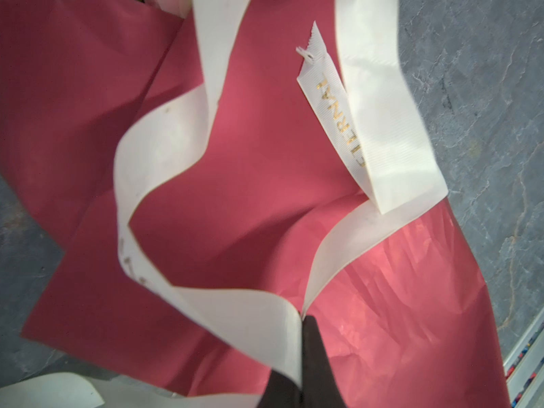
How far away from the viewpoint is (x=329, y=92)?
12.9cm

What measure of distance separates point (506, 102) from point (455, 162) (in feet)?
0.330

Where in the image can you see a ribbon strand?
(248,311)

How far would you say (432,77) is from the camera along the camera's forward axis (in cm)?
20.7

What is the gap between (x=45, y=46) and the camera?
0.114 metres

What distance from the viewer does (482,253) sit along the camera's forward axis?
0.215 m

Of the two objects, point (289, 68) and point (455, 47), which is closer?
point (289, 68)

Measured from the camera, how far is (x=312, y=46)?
127 millimetres

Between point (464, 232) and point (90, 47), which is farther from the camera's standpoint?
point (464, 232)

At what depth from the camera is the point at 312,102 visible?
0.426 feet

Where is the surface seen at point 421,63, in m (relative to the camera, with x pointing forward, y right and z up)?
(0.205, 0.145, 0.127)

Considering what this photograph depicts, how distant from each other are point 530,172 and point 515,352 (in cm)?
18.7

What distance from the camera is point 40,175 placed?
0.396ft

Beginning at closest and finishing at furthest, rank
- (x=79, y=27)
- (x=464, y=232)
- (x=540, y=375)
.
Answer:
(x=79, y=27) < (x=464, y=232) < (x=540, y=375)

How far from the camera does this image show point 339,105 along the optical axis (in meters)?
0.130

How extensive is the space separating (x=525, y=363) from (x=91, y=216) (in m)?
0.417

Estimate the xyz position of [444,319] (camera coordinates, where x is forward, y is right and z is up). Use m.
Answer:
(0.162, 0.131, -0.082)
